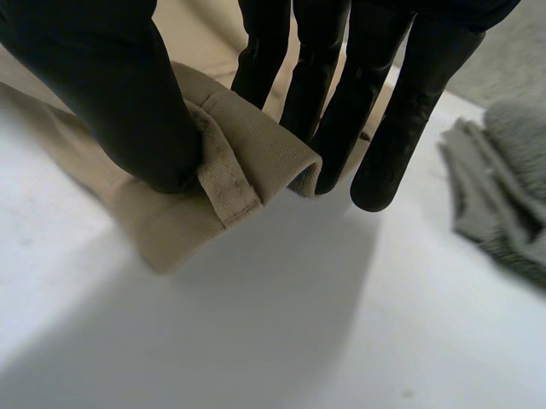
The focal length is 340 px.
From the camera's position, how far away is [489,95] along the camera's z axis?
0.547 metres

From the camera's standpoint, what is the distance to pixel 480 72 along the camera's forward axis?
1.756 feet

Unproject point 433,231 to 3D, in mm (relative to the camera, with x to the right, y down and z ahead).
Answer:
(94, 17, 192)

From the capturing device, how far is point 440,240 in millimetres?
187

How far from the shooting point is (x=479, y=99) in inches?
21.76

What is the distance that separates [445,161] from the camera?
25.5 cm

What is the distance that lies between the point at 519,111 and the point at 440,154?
8.6cm

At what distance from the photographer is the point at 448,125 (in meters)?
0.331

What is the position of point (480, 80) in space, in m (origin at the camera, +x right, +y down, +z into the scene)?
(0.342, -0.197, 0.541)

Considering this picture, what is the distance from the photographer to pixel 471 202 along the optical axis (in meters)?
0.224

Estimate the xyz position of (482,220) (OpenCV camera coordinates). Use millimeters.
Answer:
(136, 12, 214)

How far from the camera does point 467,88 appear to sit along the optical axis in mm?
553

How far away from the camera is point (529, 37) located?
1.615 feet
